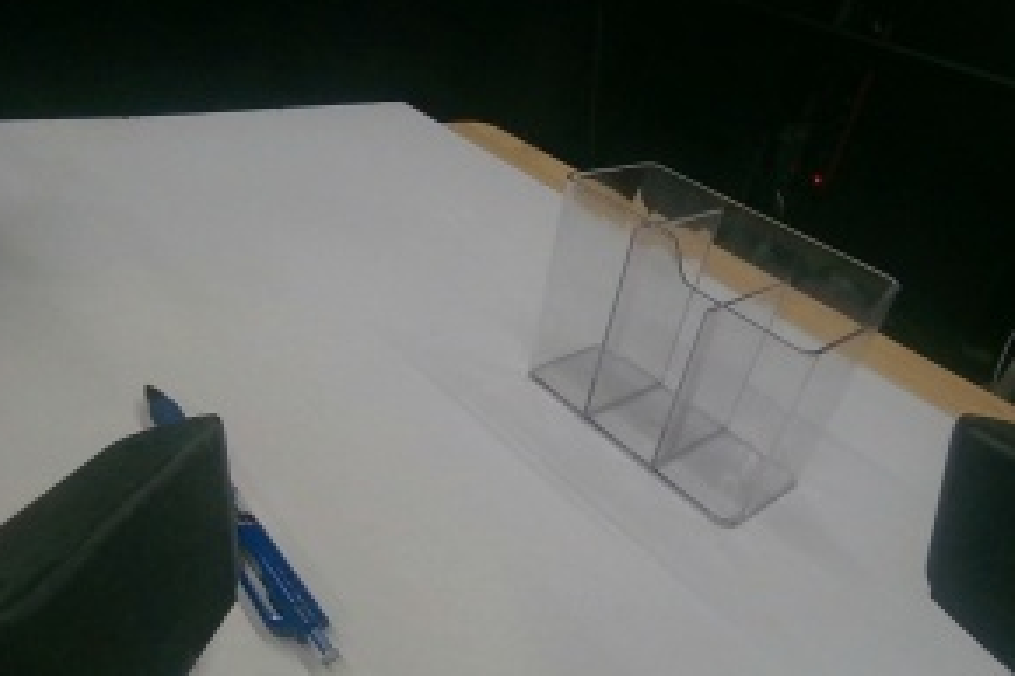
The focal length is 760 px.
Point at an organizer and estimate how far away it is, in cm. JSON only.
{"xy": [708, 316], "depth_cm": 28.3}
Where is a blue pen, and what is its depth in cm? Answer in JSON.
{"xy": [281, 597], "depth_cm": 23.9}
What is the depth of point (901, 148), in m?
1.912
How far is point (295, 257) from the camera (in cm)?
43.8
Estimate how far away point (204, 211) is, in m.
0.467
